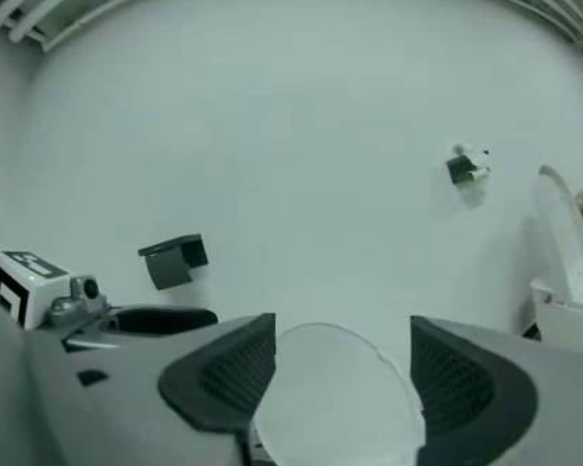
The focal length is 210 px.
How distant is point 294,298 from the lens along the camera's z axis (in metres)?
0.69

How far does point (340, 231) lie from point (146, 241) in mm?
672

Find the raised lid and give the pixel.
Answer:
(341, 427)

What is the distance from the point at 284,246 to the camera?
0.69 m

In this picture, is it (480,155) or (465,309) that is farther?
(465,309)

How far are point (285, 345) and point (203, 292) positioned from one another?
15.31 inches

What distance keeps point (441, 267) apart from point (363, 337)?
50.8 cm

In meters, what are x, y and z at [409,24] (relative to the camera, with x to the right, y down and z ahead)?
(0.547, -1.080, 0.661)

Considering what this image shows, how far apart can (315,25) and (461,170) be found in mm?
898

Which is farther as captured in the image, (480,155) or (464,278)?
(464,278)

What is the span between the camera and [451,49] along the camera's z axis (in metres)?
0.66

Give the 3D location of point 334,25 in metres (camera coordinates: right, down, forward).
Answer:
(0.142, -0.927, 0.675)

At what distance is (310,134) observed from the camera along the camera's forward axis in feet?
2.25

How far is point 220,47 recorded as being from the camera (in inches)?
27.17

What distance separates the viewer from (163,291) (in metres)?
0.70

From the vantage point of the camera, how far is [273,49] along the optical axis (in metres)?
0.68

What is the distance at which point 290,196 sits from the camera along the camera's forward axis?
68.9 centimetres
